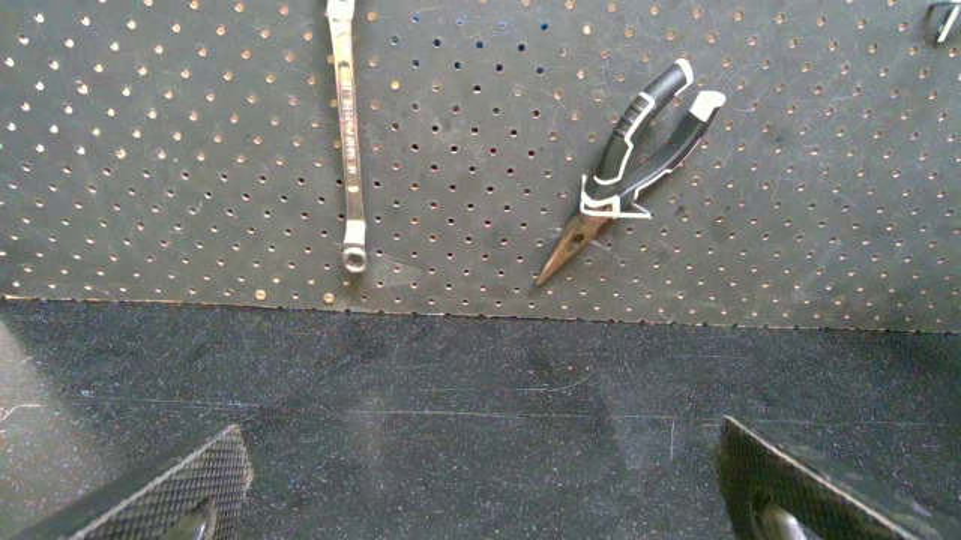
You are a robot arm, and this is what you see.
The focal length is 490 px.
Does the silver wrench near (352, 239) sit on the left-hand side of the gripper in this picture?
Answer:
Yes
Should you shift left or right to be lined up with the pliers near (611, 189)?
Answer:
I'd say right.
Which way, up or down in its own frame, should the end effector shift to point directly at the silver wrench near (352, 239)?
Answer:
In the tool frame, the vertical direction toward the silver wrench near (352, 239) is down.
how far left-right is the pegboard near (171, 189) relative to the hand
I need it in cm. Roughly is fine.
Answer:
For the pegboard near (171, 189): 22 cm to the left.
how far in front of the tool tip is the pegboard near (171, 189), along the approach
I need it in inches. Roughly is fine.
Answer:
The pegboard near (171, 189) is 10 in ahead.
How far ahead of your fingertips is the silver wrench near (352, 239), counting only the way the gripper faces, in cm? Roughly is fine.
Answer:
The silver wrench near (352, 239) is 25 cm ahead.
